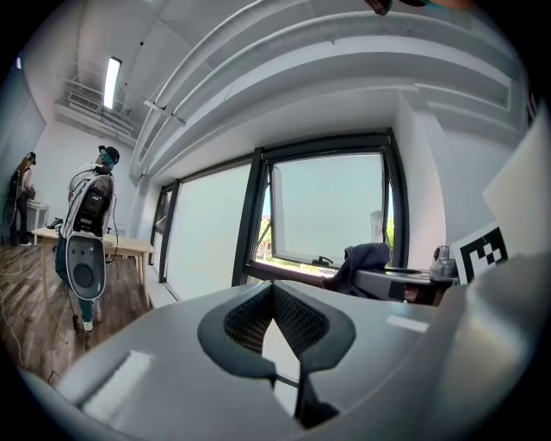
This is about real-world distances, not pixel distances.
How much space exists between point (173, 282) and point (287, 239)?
177.2 cm

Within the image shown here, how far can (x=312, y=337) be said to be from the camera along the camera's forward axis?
0.06m

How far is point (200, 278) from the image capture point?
1188mm

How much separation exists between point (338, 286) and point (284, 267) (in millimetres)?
875

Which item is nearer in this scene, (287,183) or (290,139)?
(290,139)

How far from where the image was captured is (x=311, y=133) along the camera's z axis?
73.1 centimetres

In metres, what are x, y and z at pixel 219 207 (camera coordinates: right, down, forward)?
(-0.537, -0.119, 1.214)

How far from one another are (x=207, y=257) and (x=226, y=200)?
60.8 centimetres

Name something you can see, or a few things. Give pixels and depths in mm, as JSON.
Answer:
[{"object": "cloth", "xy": [362, 258], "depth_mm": 153}]

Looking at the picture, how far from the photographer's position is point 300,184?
3.015 ft

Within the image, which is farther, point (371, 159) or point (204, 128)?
point (204, 128)

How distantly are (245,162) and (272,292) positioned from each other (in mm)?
1153

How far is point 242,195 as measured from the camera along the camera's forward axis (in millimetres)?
1092

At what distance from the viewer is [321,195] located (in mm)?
854

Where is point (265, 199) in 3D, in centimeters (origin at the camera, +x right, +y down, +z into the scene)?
(-6.5, -15.6, 100.4)

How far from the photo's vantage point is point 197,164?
126.0 centimetres

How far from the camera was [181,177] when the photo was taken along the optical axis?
160.3 cm

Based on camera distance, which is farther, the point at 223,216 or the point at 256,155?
the point at 223,216
